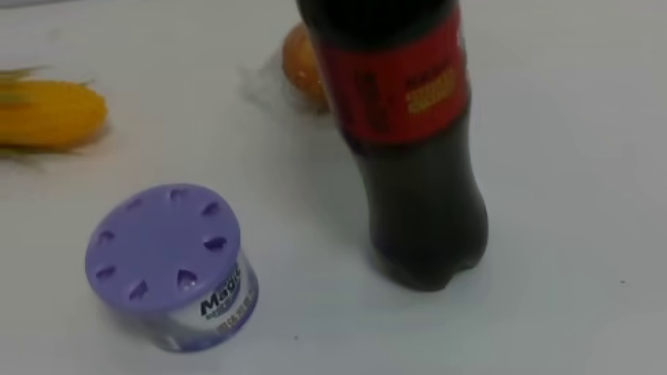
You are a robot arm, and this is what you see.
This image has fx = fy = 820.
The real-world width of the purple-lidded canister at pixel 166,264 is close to 7.2 cm.
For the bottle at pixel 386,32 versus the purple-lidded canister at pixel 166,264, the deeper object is the purple-lidded canister.
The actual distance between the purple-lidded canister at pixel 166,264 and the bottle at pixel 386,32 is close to 18.6 cm.
